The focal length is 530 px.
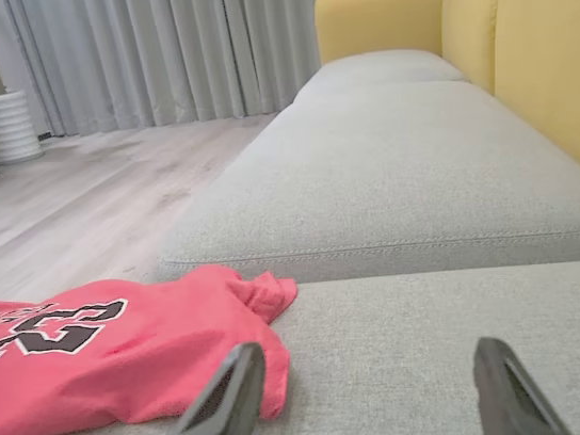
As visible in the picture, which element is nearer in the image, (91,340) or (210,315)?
(210,315)

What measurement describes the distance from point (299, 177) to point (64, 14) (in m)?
3.543

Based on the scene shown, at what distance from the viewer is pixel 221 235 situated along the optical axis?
60.2cm

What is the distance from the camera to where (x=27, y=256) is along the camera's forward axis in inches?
67.70

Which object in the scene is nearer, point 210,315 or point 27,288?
point 210,315

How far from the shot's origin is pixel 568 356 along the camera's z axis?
0.243 meters

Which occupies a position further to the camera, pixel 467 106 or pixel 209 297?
pixel 467 106

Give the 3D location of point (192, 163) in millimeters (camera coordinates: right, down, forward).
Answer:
(-440, -236, 2591)

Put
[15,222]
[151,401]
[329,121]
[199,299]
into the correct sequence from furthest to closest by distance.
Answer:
[15,222] > [329,121] > [199,299] > [151,401]

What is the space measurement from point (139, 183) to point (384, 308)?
85.06 inches

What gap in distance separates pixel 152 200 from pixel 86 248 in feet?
1.483

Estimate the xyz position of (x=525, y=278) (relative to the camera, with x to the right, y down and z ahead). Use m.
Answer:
(0.166, 0.041, 0.353)

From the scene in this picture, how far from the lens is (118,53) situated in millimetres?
3753

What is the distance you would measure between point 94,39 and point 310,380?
3890mm

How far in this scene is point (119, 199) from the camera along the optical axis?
2177mm

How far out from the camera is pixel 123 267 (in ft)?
4.963

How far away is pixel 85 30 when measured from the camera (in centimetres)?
374.1

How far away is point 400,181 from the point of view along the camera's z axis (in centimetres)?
62.5

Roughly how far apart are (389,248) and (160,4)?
3.466 metres

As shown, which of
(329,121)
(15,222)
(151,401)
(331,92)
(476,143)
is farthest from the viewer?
(15,222)

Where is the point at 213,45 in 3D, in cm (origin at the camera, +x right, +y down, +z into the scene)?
(-46.0, -106.2, 364.4)

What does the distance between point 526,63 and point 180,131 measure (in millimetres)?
2670

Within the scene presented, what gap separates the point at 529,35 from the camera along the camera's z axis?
108.3 cm
